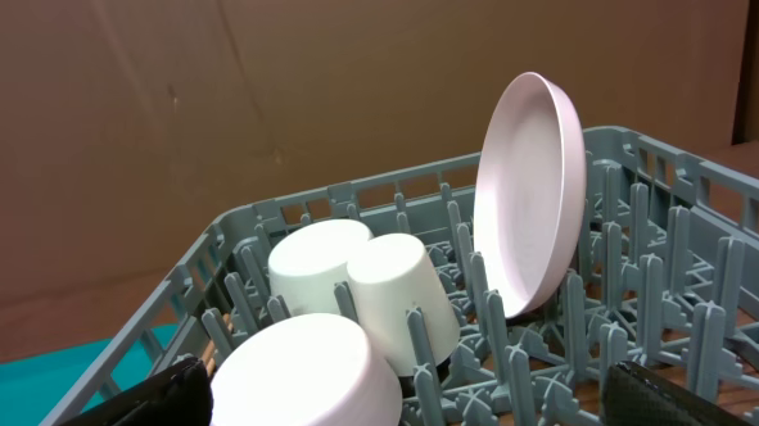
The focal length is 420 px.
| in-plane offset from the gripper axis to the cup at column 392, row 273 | left: 1.1 cm; down: 6.8 cm |
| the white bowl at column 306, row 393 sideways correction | left: 5.3 cm |
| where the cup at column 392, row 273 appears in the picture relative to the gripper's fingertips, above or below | above |
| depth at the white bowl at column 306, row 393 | 21.6 cm |
